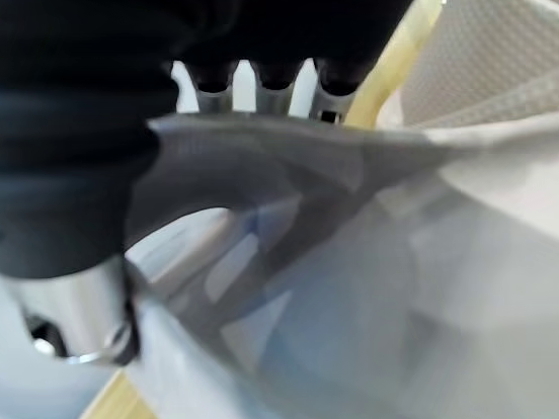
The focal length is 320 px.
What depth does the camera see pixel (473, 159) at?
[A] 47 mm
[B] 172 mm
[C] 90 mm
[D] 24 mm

B

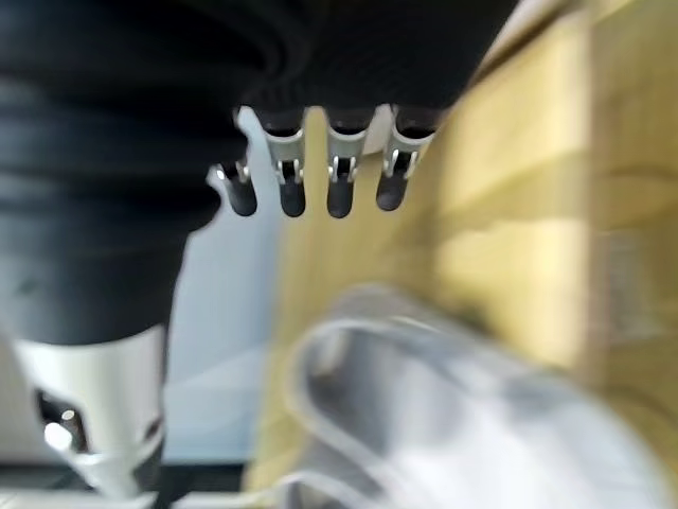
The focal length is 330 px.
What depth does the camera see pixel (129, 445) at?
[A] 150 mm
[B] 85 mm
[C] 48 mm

B

